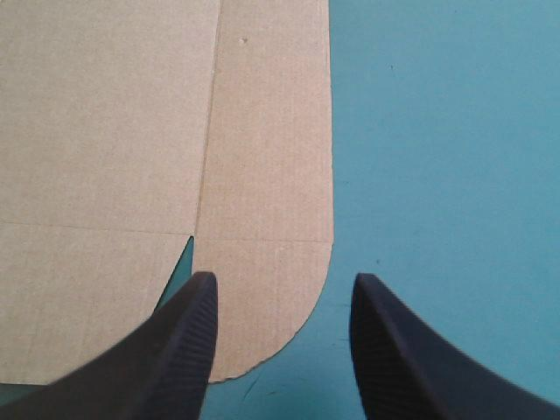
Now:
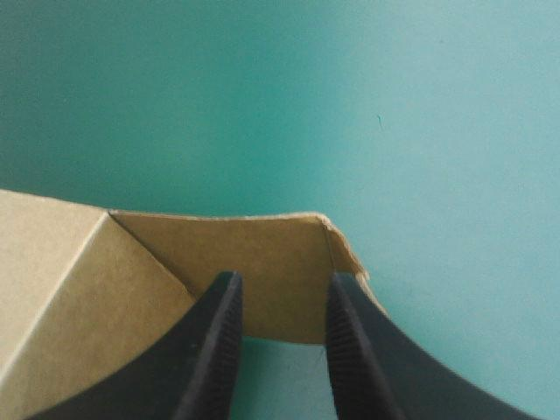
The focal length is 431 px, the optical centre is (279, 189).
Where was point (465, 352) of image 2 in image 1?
[483, 308]
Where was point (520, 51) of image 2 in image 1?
[536, 38]
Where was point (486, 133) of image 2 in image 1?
[506, 103]
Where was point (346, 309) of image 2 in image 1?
on the gripper
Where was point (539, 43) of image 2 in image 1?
[553, 34]
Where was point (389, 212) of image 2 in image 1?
[407, 164]
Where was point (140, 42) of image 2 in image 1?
out of view
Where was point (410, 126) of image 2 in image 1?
[432, 86]
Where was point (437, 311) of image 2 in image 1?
[455, 266]
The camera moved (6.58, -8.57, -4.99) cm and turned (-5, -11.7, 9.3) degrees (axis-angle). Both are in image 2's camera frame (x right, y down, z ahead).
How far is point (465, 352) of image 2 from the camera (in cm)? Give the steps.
In image 1: (483, 308)
Lens distortion: small
With the camera's turn undone = (483, 308) rotated by (5, 11.7, -9.3) degrees = (615, 236)
Parallax in x = 615 - 465 = 150 px
Pixels from centre = 615 - 279 = 336 px
Depth = (focal length * move right - pixels from centre * move ahead) / parallax = (431 * 6.58 - 336 * (-4.99)) / 150 = (2835.98 - (-1676.64)) / 150 = 4512.62 / 150 = 30.1 cm
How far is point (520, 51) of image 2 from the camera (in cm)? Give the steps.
In image 1: (536, 38)
Lens distortion: small
With the camera's turn undone = (536, 38) rotated by (5, 11.7, -9.3) degrees = (650, -91)
Parallax in y = -91 - 51 = -142 px
Pixels from centre = -91 - 189 = -280 px
Depth = (focal length * move down - pixels from centre * move ahead) / parallax = (431 * (-8.57) - (-280) * (-4.99)) / (-142) = (-3693.67 - 1397.2) / (-142) = -5090.87 / (-142) = 35.9 cm
